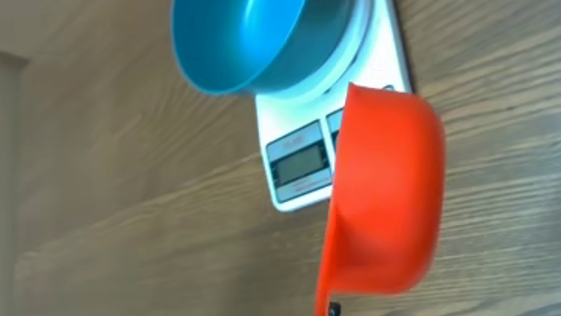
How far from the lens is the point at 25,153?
97.5cm

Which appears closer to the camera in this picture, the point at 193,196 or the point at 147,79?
the point at 193,196

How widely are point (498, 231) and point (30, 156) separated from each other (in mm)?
874

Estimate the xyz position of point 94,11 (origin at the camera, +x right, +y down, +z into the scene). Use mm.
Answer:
(-288, -227, 833)

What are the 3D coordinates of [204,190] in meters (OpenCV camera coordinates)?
(-0.081, 0.036, 0.553)

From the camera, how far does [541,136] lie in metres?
0.302

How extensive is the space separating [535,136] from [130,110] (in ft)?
1.762

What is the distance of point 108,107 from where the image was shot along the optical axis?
0.751m

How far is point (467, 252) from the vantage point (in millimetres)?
325

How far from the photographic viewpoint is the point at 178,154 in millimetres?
599

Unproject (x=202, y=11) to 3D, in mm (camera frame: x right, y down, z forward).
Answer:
(-66, -126, 453)

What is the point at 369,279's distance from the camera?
0.119m

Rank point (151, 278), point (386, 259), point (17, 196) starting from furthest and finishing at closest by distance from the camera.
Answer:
1. point (17, 196)
2. point (151, 278)
3. point (386, 259)

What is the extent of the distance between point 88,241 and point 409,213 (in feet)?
2.298

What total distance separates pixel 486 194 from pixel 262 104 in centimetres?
22.1

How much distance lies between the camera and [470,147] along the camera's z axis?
0.336m

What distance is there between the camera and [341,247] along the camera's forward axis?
11.7 cm

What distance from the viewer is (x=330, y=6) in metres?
0.350

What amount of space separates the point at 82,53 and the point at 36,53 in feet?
0.668

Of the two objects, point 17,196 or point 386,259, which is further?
point 17,196

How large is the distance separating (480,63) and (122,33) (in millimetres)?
557

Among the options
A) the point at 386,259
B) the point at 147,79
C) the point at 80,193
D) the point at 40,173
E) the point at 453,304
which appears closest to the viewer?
the point at 386,259

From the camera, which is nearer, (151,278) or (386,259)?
(386,259)
